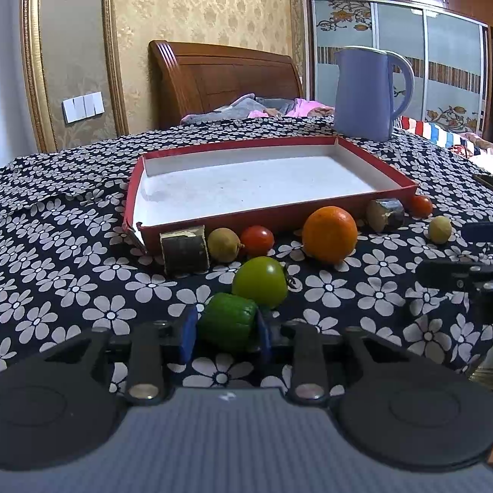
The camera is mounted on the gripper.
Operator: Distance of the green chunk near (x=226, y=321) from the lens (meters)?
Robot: 0.136 meters
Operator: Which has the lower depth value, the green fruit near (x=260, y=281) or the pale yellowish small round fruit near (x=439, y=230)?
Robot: the green fruit
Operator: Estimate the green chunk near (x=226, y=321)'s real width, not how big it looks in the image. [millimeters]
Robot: 27 millimeters
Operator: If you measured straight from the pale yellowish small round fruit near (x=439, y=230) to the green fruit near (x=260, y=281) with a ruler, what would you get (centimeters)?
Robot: 19.5 centimeters
